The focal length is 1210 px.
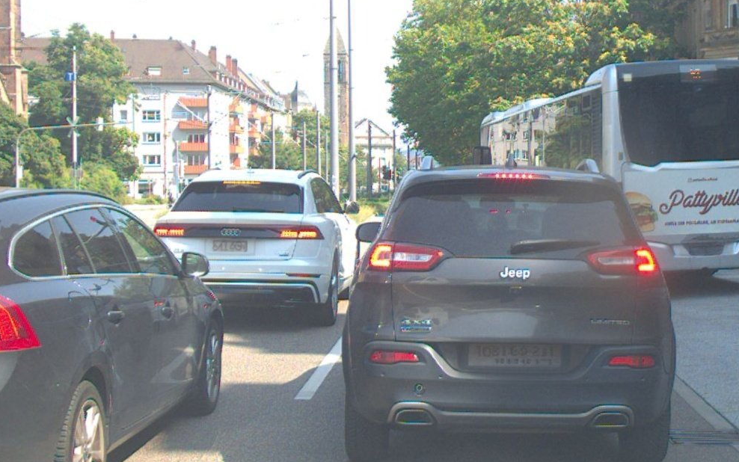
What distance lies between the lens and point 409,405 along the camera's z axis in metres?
6.09

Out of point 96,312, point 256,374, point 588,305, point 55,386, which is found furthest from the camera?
point 256,374

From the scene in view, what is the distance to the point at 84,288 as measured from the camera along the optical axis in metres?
5.77

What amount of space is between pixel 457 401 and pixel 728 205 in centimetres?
1028

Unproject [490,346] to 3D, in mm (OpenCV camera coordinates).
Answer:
(616, 561, 6145)

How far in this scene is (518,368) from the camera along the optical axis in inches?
238

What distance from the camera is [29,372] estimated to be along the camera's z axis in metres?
5.02

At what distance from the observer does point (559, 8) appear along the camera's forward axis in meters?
62.6

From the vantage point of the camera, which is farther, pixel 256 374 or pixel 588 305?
pixel 256 374

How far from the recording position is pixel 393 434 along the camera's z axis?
696 cm

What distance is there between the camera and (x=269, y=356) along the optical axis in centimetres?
1104

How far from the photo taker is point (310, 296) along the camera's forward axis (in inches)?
502

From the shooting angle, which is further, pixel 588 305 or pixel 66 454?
pixel 588 305

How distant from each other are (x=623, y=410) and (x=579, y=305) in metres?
0.54

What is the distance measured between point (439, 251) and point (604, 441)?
126 cm

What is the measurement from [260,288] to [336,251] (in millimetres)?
1272

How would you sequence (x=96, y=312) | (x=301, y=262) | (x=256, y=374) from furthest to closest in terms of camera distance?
(x=301, y=262) → (x=256, y=374) → (x=96, y=312)

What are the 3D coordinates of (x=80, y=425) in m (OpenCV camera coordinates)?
(-1.20, 0.77, 5.21)

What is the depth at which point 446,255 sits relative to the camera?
6136 millimetres

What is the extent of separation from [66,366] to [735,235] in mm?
11989

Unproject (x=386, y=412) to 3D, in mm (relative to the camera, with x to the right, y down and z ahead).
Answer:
(88, 874, 6149)

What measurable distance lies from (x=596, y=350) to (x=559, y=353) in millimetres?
189
